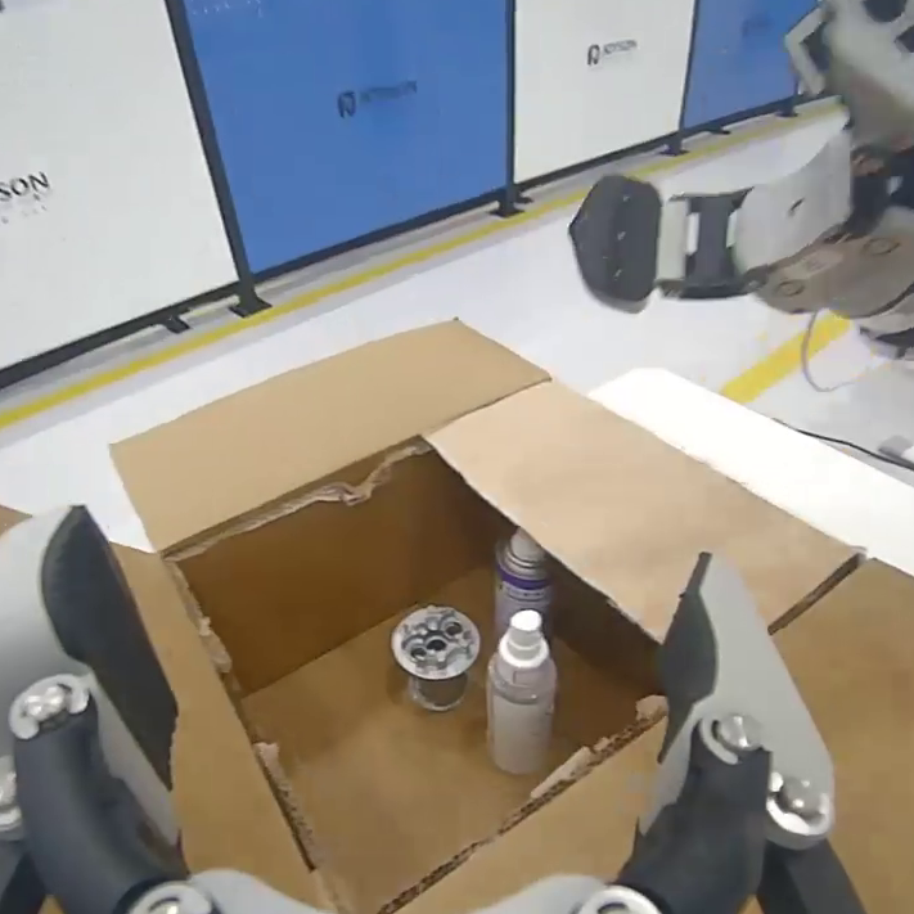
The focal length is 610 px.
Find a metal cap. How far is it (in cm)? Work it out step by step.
Position in the image: (433, 651)
Opposite edges: (420, 607), (459, 699)
Apparent size = sqrt((459 - 420)**2 + (699 - 607)**2) = 100 px
Physical size ~ 6.9 cm
Distance = focal length * physical size / apparent size = 610 * 6.9 / 100 = 42.1 cm
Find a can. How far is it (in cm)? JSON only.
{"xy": [522, 570], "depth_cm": 39.2}
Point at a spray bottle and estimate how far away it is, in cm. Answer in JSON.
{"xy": [522, 692], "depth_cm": 33.8}
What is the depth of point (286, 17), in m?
2.022
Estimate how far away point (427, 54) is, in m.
2.352
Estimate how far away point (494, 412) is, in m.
0.426
